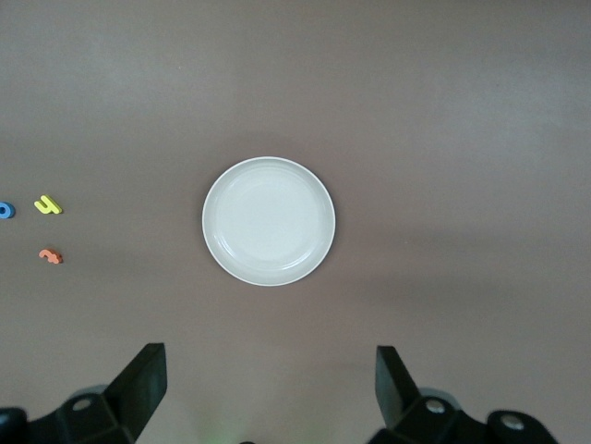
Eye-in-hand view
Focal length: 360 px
Operator: how far to the beige plate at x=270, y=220 from gripper tips in each direction
Report lengths in mm. Format: JSON Positive means right and up and forward.
Robot: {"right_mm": -29, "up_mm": 19, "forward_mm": 397}
